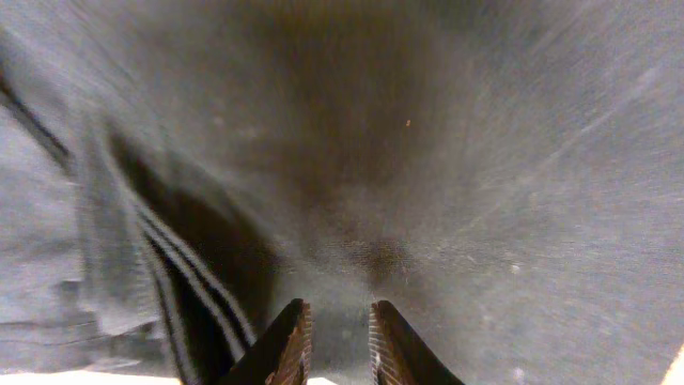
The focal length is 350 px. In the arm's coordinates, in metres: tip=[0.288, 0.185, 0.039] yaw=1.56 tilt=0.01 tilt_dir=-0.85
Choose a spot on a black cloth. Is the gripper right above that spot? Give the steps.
Black cloth: at (343, 154)
Going straight down, the gripper lands at: (339, 266)
Gap right in the picture ≈ 0.002 m
Gap up in the picture ≈ 0.039 m
Picture right, in the arm's axes = (cos(yaw), sin(yaw)) = (cos(1.56), sin(1.56)) = (0.011, 1.000)
Picture up, in the arm's axes = (-sin(yaw), cos(yaw)) = (-1.000, 0.011)
Move = gap right × picture right + gap up × picture up = 0.002 × (0.011, 1.000) + 0.039 × (-1.000, 0.011) = (-0.039, 0.002) m
Goal = tip + move = (0.288, 0.185) + (-0.039, 0.002) = (0.249, 0.187) m
Distance to move = √((-0.039)² + 0.002²) = 0.039 m
Lined up (within 0.02 m)? 0.039 ≥ 0.02, so no
